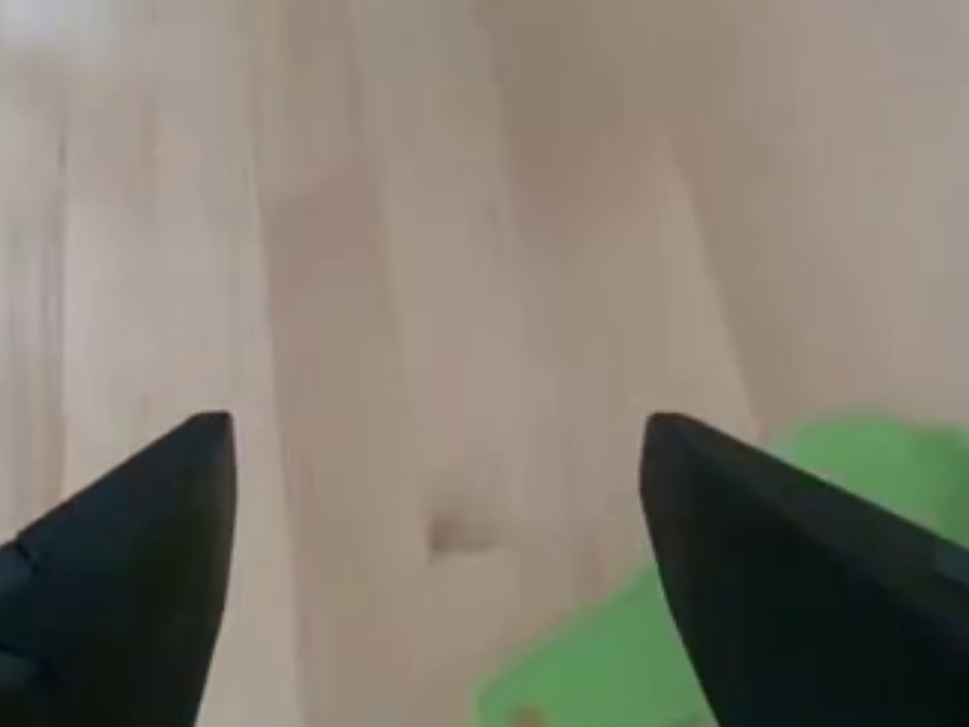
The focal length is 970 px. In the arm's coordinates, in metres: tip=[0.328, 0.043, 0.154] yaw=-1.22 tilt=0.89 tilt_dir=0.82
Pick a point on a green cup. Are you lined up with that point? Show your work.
Green cup: at (632, 668)
Spot straight below the gripper: (726, 585)
Offset right in the picture ≈ -0.024 m
Offset up in the picture ≈ -0.019 m
Picture right, in the arm's axes = (cos(yaw), sin(yaw)) = (cos(-1.22), sin(-1.22)) = (0.344, -0.939)
Picture up, in the arm's axes = (-sin(yaw), cos(yaw)) = (0.939, 0.344)
Move = offset right × picture right + offset up × picture up = -0.024 × (0.344, -0.939) + (-0.019) × (0.939, 0.344) = (-0.026, 0.016) m
New position = tip + move = (0.328, 0.043) + (-0.026, 0.016) = (0.302, 0.059) m
Distance to move = √((-0.026)² + 0.016²) = 0.031 m
Lined up (within 0.02 m)? 0.031 ≥ 0.02, so no
